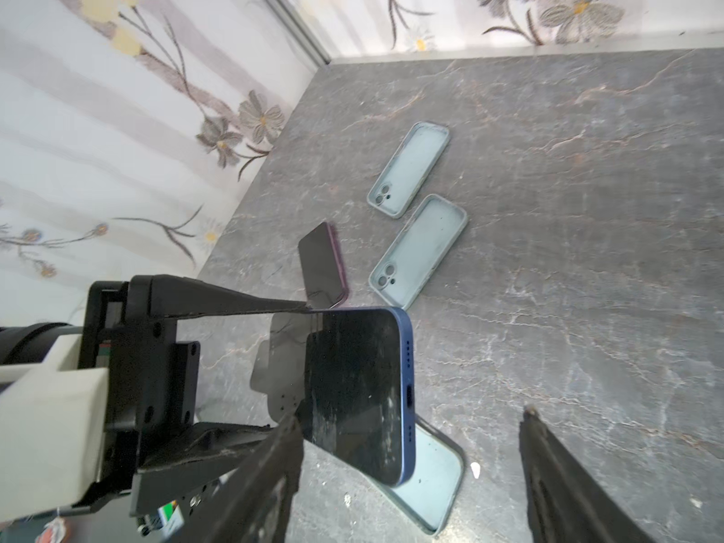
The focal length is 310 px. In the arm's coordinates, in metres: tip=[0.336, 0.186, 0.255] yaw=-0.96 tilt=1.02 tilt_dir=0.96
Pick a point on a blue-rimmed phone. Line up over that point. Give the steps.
Blue-rimmed phone: at (352, 402)
Going straight down, the gripper lands at: (530, 428)
Offset right in the picture ~ -0.048 m
Offset up in the picture ~ 0.012 m
Picture right, in the arm's axes = (cos(yaw), sin(yaw)) = (cos(-0.96), sin(-0.96)) = (0.574, -0.819)
Picture up, in the arm's axes = (-sin(yaw), cos(yaw)) = (0.819, 0.574)
Move = offset right * picture right + offset up * picture up = -0.048 * (0.574, -0.819) + 0.012 * (0.819, 0.574) = (-0.018, 0.046) m
New position = tip + move = (0.336, 0.186) + (-0.018, 0.046) = (0.318, 0.232) m
Distance to move = sqrt((-0.018)**2 + 0.046**2) = 0.049 m
Lined up already (within 0.02 m)? 0.049 >= 0.02, so no
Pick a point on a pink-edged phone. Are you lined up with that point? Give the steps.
Pink-edged phone: at (325, 281)
Going straight down, the gripper lands at: (530, 428)
Offset right in the picture ~ -0.266 m
Offset up in the picture ~ 0.189 m
Picture right, in the arm's axes = (cos(yaw), sin(yaw)) = (cos(-0.96), sin(-0.96)) = (0.574, -0.819)
Picture up, in the arm's axes = (-sin(yaw), cos(yaw)) = (0.819, 0.574)
Move = offset right * picture right + offset up * picture up = -0.266 * (0.574, -0.819) + 0.189 * (0.819, 0.574) = (0.002, 0.326) m
New position = tip + move = (0.336, 0.186) + (0.002, 0.326) = (0.338, 0.512) m
Distance to move = sqrt(0.002**2 + 0.326**2) = 0.326 m
Lined up (within 0.02 m)? 0.326 >= 0.02, so no
